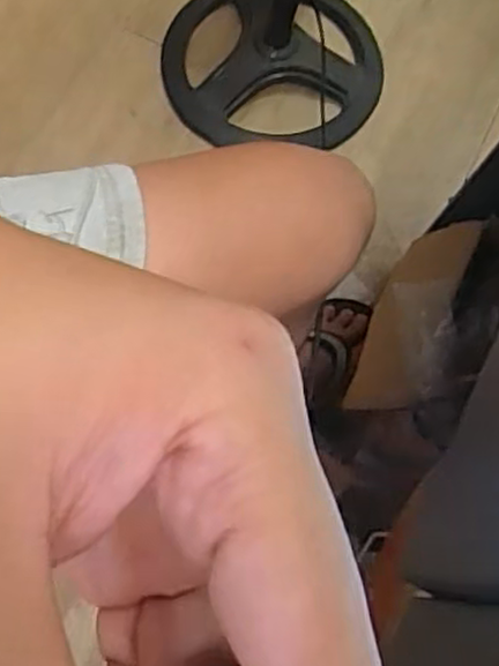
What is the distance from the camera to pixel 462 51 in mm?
1174

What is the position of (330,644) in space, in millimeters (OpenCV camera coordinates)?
(10, 42, 123)

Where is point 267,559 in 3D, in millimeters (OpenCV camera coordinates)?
(2, 31, 123)

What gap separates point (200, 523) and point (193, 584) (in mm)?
35

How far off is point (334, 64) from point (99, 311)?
1081 mm

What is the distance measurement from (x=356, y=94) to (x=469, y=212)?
1.137 ft

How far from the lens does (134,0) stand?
3.943ft

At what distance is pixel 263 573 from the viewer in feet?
0.404

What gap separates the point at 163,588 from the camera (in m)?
0.160

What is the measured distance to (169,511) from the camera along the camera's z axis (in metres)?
0.131

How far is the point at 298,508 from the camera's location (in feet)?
0.410

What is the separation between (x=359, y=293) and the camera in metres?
1.044

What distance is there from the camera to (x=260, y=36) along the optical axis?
1068 mm

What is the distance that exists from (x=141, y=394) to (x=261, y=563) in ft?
0.096

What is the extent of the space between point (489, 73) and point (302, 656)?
3.844 ft

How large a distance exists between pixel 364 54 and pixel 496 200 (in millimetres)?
383

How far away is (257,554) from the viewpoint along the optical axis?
0.123 metres

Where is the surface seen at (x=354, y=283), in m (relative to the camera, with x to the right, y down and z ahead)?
(0.127, -0.070, 1.036)
